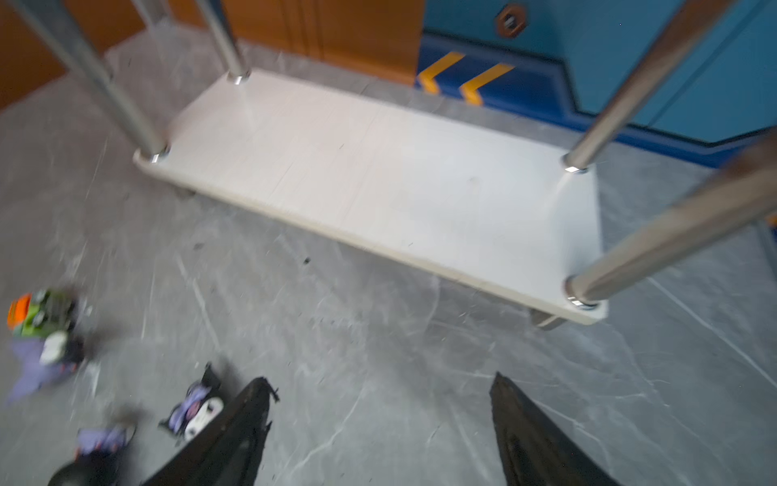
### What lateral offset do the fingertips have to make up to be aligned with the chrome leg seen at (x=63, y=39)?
Maybe 24.9 centimetres left.

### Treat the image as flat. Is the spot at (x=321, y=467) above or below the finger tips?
The spot at (x=321, y=467) appears below the finger tips in the image.

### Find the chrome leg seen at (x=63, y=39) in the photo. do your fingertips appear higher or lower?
In the photo, the fingertips appear lower than the chrome leg seen at (x=63, y=39).

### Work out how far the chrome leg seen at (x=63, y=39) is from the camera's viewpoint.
The depth is 21.6 centimetres.

